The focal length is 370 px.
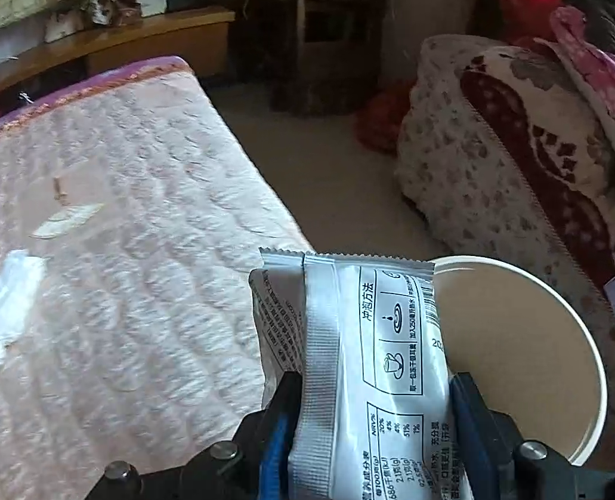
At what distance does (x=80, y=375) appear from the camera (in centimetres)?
18.5

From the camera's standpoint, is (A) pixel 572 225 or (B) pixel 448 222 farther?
(B) pixel 448 222

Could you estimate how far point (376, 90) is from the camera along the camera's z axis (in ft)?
4.570

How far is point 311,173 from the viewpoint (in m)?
1.114

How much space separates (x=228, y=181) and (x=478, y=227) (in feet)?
2.032

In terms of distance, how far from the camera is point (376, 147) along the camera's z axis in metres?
1.211

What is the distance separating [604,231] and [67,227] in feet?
2.283

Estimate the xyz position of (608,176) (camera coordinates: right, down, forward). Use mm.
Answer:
(513, -148, 471)

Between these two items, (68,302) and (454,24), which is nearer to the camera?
(68,302)

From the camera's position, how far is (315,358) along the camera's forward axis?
0.102 meters

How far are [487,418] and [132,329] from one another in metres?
0.206

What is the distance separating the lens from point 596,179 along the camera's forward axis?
46.9 cm

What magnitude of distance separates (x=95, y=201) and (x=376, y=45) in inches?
52.25

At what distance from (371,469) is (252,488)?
0.033 m

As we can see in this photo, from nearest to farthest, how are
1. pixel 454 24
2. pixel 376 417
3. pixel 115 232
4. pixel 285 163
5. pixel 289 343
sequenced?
1. pixel 376 417
2. pixel 289 343
3. pixel 115 232
4. pixel 285 163
5. pixel 454 24

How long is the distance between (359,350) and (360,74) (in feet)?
4.687

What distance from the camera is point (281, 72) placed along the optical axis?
128.4cm

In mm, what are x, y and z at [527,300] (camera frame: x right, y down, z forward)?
(260, 57, 377)

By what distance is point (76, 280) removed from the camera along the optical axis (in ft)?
0.768

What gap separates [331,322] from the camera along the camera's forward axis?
0.357 ft

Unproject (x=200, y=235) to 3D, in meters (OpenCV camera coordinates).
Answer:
(-0.081, -0.012, 0.268)

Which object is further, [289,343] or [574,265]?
[574,265]

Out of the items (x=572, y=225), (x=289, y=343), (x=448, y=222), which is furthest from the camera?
(x=448, y=222)
